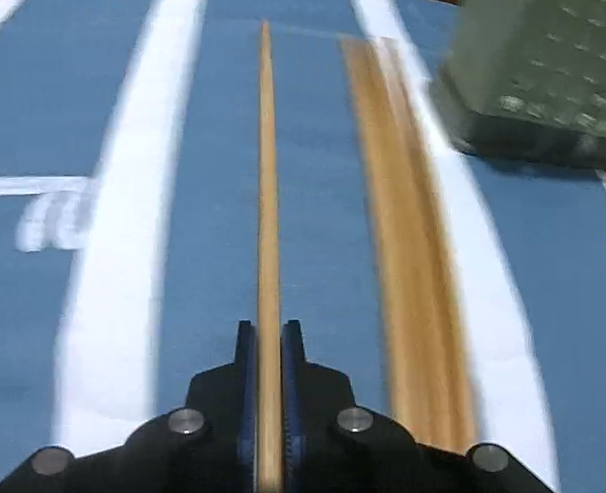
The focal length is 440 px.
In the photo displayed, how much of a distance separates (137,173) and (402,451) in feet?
0.451

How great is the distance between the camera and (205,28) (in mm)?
226

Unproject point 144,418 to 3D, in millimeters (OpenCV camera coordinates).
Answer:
(-44, 50, 113)

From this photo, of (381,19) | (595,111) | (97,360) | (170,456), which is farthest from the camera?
(381,19)

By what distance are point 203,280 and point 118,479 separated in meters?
0.084

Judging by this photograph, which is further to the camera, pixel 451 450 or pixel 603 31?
pixel 603 31

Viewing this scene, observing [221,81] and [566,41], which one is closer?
[566,41]

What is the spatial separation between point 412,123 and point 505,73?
5.5cm

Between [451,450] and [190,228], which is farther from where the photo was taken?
[190,228]

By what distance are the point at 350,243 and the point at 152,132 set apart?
0.095 meters

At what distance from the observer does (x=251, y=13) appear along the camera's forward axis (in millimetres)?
243

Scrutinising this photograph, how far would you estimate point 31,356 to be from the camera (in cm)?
11.4

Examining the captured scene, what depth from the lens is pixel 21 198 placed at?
144 millimetres

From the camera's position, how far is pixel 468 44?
183mm

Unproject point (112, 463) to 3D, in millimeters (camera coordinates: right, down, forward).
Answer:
(-35, 41, 69)

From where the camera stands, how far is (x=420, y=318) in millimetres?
145

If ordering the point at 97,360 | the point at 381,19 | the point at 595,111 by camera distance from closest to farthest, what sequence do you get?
the point at 97,360 < the point at 595,111 < the point at 381,19

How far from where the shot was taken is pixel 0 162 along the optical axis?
0.151 metres

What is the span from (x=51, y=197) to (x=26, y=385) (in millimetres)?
73

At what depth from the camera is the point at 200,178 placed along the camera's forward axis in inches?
6.48

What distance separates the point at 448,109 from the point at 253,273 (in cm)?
13.4

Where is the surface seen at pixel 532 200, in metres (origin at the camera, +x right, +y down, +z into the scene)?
(0.113, -0.021, 0.194)

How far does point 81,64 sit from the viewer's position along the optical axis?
0.193 metres
